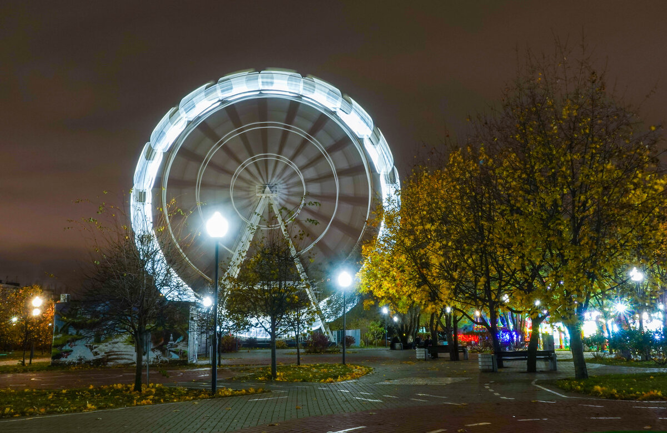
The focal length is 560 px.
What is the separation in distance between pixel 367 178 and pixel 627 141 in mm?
15307

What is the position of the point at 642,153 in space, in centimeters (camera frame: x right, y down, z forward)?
(798, -162, 1448)

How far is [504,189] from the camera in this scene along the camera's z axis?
1697 centimetres

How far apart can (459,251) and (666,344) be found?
31.3ft

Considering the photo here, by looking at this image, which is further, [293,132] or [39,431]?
[293,132]

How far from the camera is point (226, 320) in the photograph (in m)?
26.6

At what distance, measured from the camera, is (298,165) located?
96.4ft

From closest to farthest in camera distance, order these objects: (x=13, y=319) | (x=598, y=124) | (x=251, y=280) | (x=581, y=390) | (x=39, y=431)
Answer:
(x=39, y=431) < (x=581, y=390) < (x=598, y=124) < (x=251, y=280) < (x=13, y=319)

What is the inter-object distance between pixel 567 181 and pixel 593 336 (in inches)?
606

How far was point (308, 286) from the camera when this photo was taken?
74.3 ft

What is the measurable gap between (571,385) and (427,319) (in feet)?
97.9

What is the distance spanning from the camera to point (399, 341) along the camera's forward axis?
4162 cm

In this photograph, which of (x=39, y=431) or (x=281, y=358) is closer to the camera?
(x=39, y=431)

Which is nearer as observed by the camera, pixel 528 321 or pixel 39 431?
pixel 39 431

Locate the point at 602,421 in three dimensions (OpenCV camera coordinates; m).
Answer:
(4.21, 3.21, 8.78)

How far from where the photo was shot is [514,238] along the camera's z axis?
1478 cm

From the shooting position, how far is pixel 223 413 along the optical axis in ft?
32.9

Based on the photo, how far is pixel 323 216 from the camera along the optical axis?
96.0 feet

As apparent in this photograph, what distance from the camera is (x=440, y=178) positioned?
2378cm

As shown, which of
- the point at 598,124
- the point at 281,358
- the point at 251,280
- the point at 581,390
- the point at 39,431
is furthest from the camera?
the point at 281,358

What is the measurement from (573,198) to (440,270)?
700cm

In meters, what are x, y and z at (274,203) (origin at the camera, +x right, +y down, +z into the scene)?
(-3.04, -0.66, 29.08)

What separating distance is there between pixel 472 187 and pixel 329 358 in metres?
16.3
